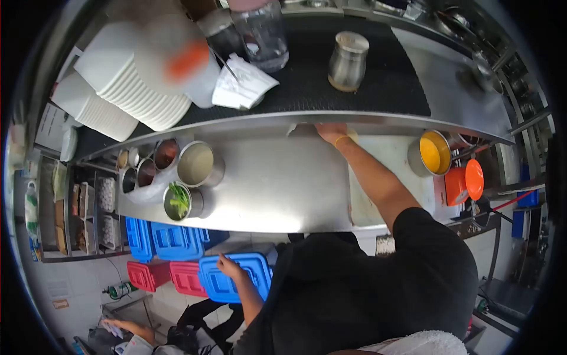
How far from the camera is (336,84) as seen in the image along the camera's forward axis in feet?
0.867

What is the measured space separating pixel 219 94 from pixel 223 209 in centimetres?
54.0

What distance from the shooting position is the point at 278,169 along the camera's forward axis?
2.291 feet

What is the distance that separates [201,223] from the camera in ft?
2.308

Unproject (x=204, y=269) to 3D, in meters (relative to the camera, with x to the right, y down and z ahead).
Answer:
(-0.479, 0.549, 0.940)

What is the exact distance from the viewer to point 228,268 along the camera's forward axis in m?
0.575

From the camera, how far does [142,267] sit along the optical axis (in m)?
1.145

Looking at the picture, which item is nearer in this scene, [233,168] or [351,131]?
[351,131]

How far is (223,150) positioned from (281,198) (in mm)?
323

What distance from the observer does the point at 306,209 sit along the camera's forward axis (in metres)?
0.660

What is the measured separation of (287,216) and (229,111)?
1.535ft

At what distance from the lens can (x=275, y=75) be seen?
292 mm

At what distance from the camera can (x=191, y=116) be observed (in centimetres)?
30.5

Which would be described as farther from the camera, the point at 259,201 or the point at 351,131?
the point at 259,201

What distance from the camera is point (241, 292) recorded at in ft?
1.702

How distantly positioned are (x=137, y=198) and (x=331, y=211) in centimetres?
88.7

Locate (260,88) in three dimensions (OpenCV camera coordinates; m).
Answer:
(-0.033, -0.134, 0.241)

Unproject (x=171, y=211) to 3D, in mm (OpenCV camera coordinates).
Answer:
(-475, 134, 663)

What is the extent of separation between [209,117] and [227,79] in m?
0.083

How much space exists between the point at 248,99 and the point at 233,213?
1.800 feet
